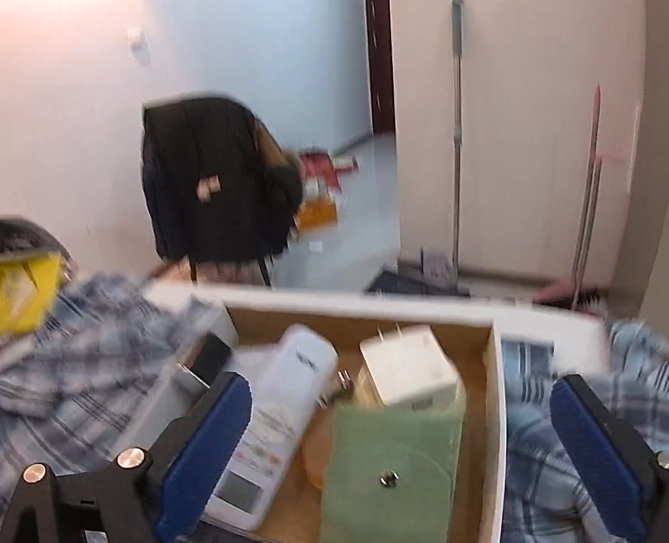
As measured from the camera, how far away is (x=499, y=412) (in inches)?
8.28

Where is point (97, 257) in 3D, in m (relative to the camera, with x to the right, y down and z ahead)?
(-1.193, -0.067, 1.697)

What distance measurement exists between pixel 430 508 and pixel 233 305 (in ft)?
0.796

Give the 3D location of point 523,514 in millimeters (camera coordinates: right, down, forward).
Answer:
(109, 151, 186)

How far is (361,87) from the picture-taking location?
153.77 inches

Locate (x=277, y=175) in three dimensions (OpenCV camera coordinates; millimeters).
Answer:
(-215, -347, 1395)

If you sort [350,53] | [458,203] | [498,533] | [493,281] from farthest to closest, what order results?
[350,53]
[493,281]
[458,203]
[498,533]

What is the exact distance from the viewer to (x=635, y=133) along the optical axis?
1030 mm

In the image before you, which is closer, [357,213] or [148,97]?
[148,97]

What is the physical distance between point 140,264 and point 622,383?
2156mm

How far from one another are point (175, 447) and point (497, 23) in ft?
4.908

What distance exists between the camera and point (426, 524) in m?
0.172

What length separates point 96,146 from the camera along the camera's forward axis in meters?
1.569

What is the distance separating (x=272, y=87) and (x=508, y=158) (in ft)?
6.552

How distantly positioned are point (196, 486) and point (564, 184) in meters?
1.527

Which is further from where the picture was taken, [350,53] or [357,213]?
[350,53]

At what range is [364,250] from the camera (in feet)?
6.774

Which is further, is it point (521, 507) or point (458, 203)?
point (458, 203)

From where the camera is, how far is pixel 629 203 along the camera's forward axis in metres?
1.144

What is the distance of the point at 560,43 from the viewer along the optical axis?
102.2 cm

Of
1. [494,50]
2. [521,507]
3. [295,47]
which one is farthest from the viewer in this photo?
[295,47]

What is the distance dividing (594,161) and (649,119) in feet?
0.902

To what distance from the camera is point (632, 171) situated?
1095 millimetres
